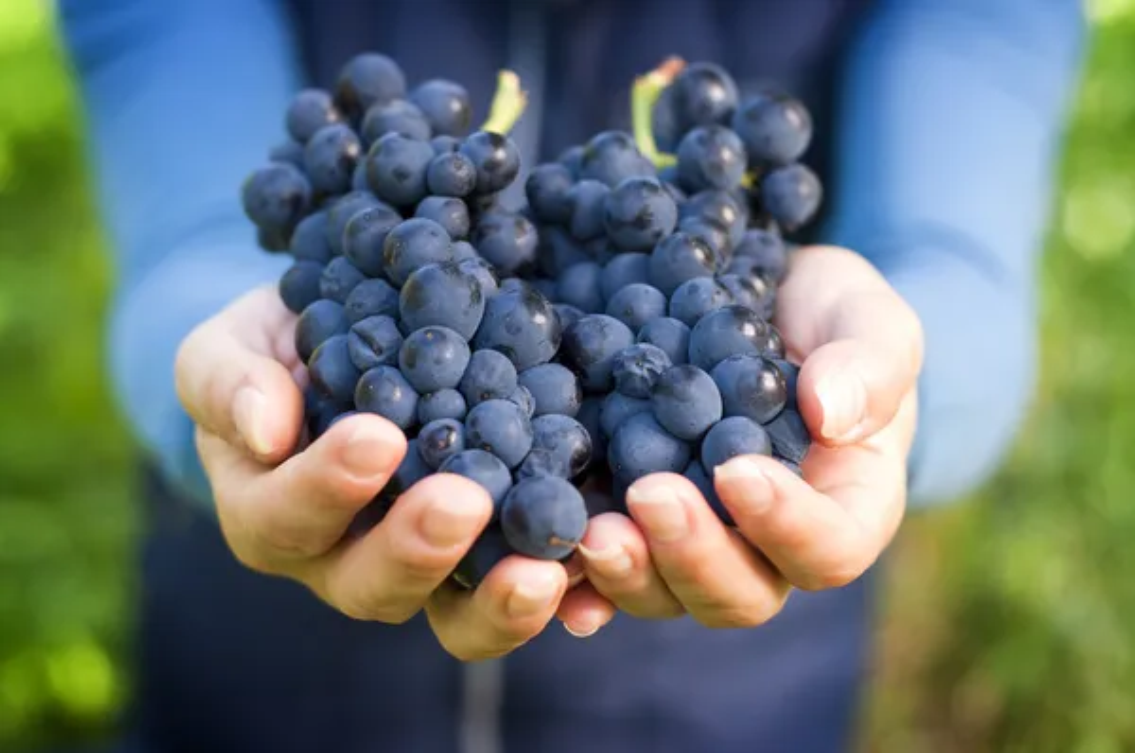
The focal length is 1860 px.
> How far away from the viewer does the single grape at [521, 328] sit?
I'd say 381 mm.
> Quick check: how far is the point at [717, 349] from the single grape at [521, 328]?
Approximately 41 mm.
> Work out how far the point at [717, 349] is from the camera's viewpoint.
Its depth is about 382 mm.
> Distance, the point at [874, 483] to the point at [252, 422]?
About 130 mm, straight-line.
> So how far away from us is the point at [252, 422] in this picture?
I'd say 379 mm.
